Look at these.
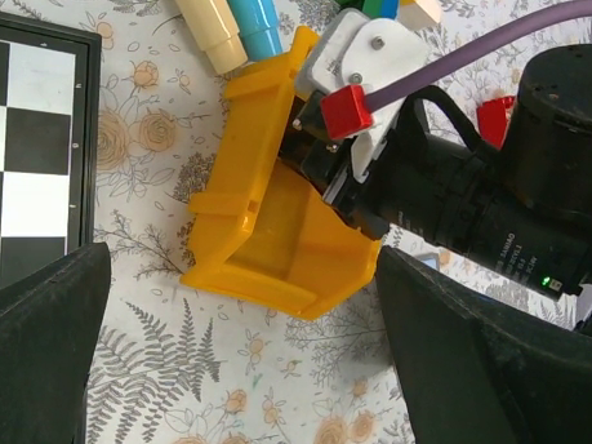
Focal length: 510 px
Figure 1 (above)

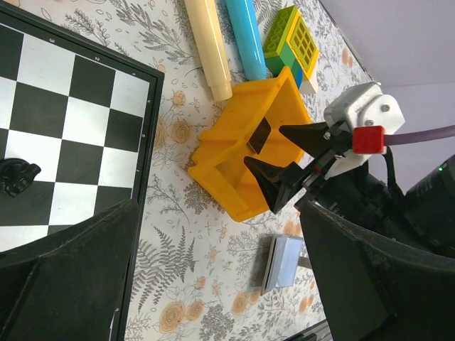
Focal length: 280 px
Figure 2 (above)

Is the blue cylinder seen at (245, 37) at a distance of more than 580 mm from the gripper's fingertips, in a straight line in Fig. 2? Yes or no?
no
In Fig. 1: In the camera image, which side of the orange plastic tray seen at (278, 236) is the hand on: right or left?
left
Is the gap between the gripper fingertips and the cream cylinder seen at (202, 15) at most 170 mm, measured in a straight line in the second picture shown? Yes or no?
no
